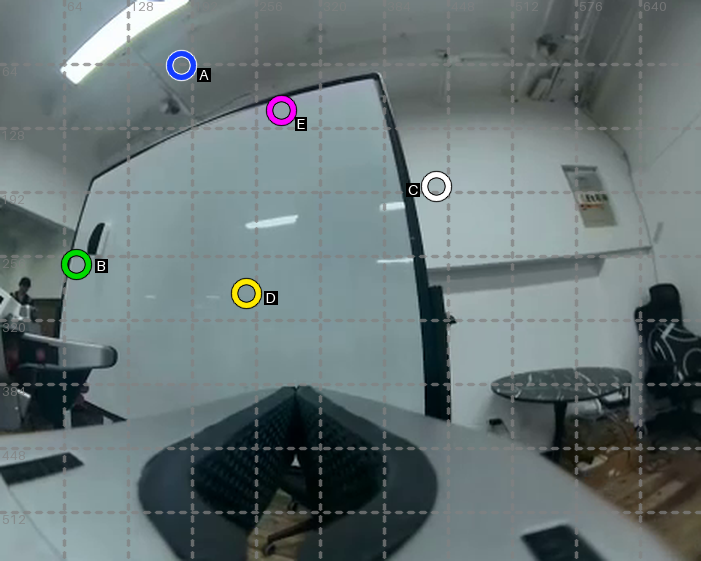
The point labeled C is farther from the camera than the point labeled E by 124.7 cm.
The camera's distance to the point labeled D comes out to 47.6 cm.
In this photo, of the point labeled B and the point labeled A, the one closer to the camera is the point labeled B.
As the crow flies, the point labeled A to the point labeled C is 246.5 cm.
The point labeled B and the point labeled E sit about 92.4 cm from each other.
